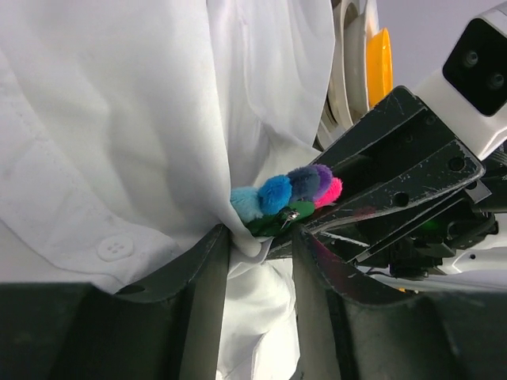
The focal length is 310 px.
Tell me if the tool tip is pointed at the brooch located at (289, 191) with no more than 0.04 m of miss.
yes
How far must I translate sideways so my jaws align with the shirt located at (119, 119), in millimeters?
55 mm to the left
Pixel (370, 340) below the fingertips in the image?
yes
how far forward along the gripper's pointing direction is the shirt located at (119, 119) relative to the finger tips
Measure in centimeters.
1.7 cm
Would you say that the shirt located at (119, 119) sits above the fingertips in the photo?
yes
